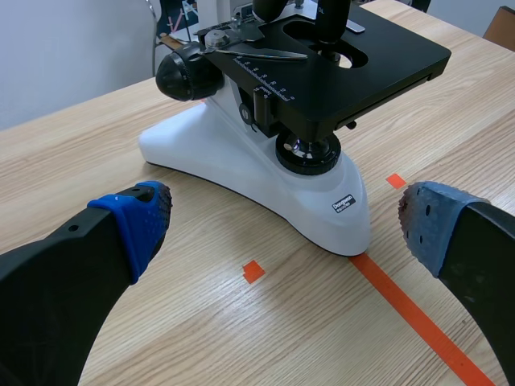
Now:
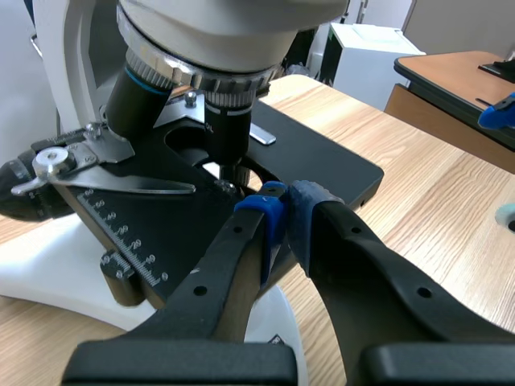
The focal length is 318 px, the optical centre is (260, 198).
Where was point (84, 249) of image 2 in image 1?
[208, 129]
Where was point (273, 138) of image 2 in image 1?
[363, 29]
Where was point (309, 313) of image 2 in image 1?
[376, 197]
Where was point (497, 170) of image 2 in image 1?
out of view
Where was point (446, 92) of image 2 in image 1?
out of view
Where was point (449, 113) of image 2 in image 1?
out of view
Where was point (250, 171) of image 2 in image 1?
[344, 55]
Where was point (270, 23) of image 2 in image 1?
out of view
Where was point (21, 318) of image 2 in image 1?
[163, 179]
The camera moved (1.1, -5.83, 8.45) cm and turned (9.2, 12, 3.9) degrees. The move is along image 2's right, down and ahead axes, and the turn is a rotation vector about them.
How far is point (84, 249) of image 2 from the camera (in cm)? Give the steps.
In image 1: (208, 129)
Lens distortion: small
With the camera's turn undone = (208, 129) rotated by (-9.2, -12, -3.9) degrees = (135, 185)
Shift in y = 185 − 249 = -64 px
Pixels from centre = 185 − 198 = -13 px
Depth = (focal length × move down − pixels from centre × move ahead) ÷ shift = (318 × (-5.83) − (-13) × 8.45) ÷ (-64) = (-1853.94 − (-109.85)) ÷ (-64) = -1744.09 ÷ (-64) = 27.3 cm
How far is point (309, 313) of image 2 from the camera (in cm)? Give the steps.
In image 1: (376, 197)
Lens distortion: small
With the camera's turn undone = (376, 197) rotated by (-9.2, -12, -3.9) degrees = (307, 242)
Shift in y = 242 − 313 = -71 px
Pixels from centre = 242 − 198 = 44 px
Depth = (focal length × move down − pixels from centre × move ahead) ÷ shift = (318 × (-5.83) − 44 × 8.45) ÷ (-71) = (-1853.94 − 371.8) ÷ (-71) = -2225.74 ÷ (-71) = 31.3 cm
